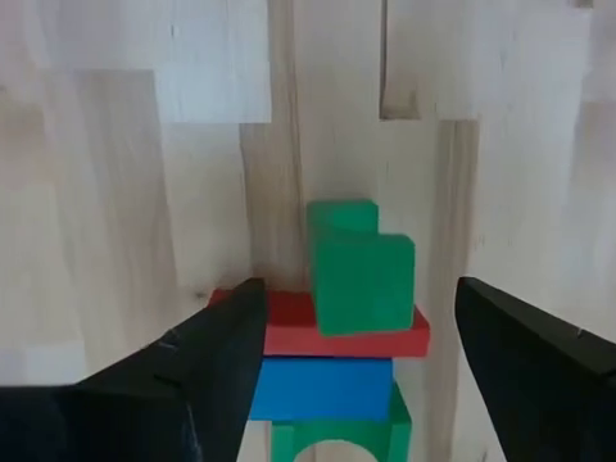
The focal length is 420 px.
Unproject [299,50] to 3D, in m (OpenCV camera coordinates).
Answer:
(-0.003, -0.070, 0.162)

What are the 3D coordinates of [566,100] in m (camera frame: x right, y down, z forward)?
(0.112, -0.056, 0.172)

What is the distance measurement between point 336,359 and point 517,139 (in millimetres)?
121

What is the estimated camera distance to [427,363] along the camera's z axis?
20.1 cm

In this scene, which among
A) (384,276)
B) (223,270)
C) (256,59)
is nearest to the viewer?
(384,276)

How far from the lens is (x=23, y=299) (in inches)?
7.14

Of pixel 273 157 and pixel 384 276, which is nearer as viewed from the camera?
pixel 384 276

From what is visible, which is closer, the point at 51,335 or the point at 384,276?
the point at 384,276

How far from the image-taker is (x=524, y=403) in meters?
0.08

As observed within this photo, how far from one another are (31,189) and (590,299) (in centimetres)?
25.7

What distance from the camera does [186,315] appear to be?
188mm

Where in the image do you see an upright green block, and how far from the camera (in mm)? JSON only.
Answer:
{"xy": [363, 273], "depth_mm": 124}

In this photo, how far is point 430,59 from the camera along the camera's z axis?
0.541 ft

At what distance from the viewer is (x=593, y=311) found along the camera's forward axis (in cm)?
20.0

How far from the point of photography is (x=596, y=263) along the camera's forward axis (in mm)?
193

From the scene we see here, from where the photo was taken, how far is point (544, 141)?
17.6 centimetres

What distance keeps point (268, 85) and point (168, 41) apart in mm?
40

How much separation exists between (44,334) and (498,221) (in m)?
0.21

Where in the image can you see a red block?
(308, 326)
